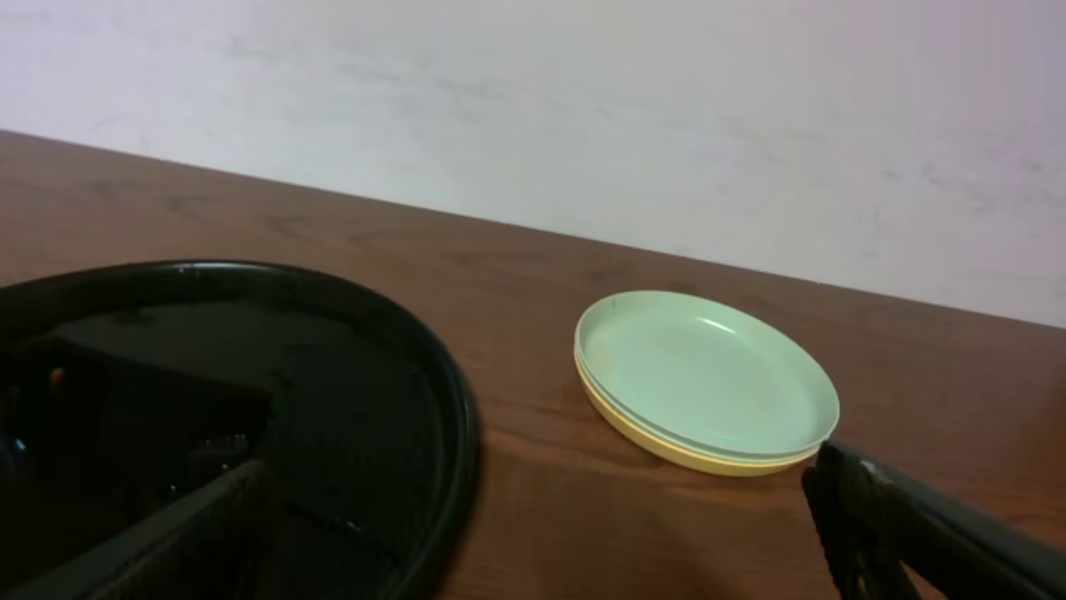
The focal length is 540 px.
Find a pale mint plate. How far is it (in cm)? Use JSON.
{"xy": [705, 374], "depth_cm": 41.2}
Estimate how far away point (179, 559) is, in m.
0.07
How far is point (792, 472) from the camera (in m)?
0.34
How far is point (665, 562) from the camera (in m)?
0.28
